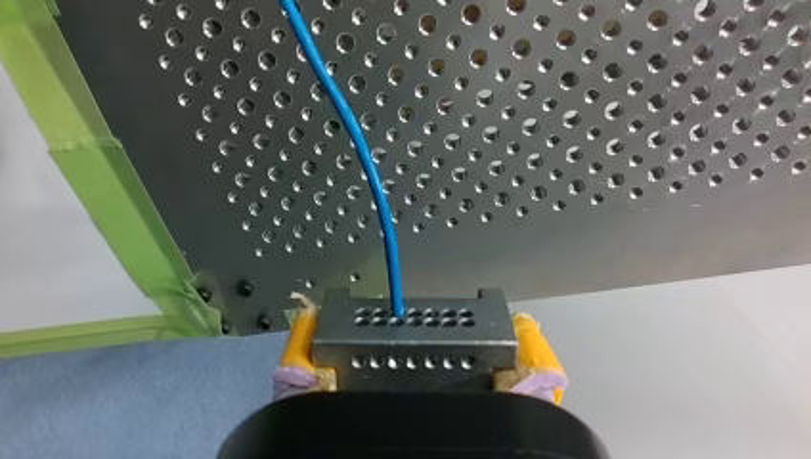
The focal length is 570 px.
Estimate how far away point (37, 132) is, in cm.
31.3
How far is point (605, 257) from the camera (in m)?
0.34
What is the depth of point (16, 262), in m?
0.38
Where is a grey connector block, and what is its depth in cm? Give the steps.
Pixel: (412, 331)
Endpoints: (314, 339), (515, 339)
Size in the image = 515 - 314 = 201 px
Actual size ~ 3.9 cm
Depth = focal length * actual size / size in the image = 570 * 3.9 / 201 = 11.1 cm
